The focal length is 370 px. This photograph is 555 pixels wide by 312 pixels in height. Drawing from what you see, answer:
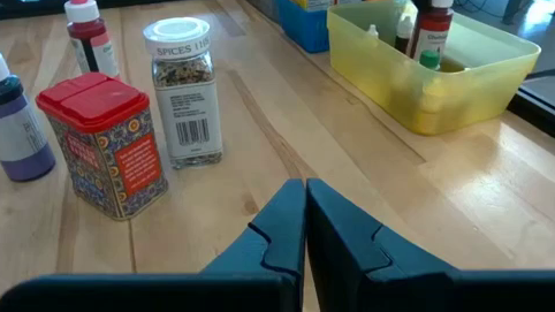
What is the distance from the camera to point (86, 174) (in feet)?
0.811

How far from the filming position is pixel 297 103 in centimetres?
37.9

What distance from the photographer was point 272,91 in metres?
0.398

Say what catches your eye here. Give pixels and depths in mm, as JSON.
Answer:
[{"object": "tray", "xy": [463, 100], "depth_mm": 319}]

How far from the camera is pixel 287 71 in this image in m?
0.432

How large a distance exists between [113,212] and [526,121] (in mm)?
368

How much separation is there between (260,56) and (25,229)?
310mm

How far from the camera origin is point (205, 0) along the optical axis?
648 millimetres

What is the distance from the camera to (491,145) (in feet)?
1.064

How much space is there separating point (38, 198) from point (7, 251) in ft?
0.153

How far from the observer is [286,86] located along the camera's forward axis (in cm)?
40.5

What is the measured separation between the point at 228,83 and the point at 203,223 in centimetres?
19.9

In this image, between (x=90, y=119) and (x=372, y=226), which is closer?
(x=372, y=226)

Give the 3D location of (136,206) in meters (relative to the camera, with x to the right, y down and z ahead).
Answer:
(-0.097, 0.035, 0.260)

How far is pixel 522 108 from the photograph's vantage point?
0.355 metres

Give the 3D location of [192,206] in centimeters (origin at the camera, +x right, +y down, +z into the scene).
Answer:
(-6.1, 3.6, 27.0)

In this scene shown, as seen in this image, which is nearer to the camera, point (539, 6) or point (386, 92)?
point (386, 92)
